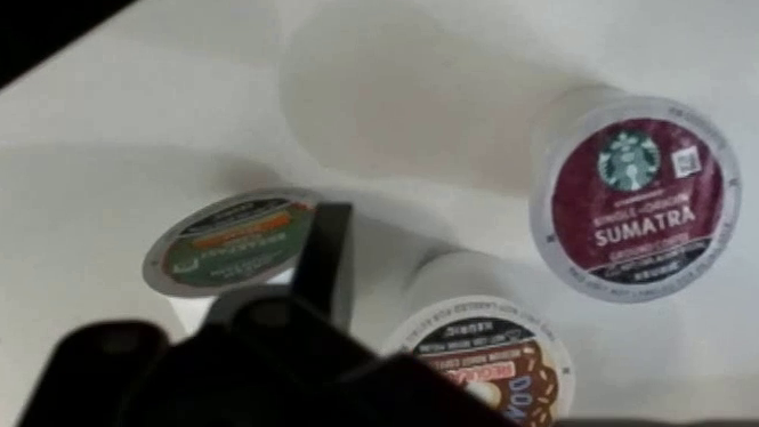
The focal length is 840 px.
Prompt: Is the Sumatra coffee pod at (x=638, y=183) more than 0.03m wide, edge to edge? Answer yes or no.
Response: Yes.

